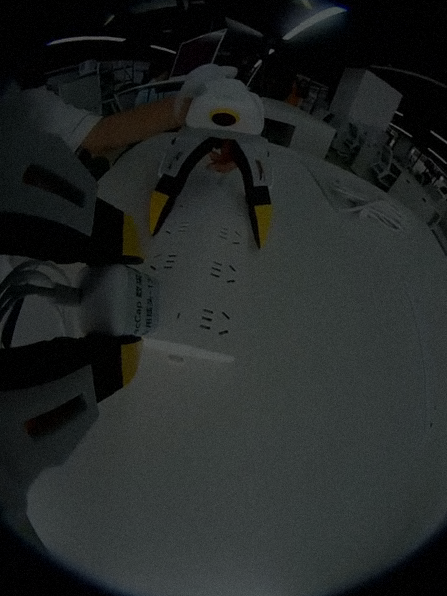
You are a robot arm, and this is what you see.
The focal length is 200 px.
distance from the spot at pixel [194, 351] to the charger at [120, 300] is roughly 7.2 centimetres
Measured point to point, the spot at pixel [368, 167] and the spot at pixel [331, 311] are 374.0 centimetres apart.
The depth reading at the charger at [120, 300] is 8.1 centimetres.
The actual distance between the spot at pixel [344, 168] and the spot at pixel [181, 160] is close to 379.6 centimetres.
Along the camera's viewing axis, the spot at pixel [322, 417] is 14.4 centimetres out.
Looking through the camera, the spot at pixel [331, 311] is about 19.7 centimetres away.
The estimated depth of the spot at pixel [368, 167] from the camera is 213.3 centimetres.
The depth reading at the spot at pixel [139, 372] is 14.6 centimetres.
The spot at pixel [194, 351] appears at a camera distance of 13.8 centimetres.
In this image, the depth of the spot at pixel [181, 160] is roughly 17.6 centimetres.
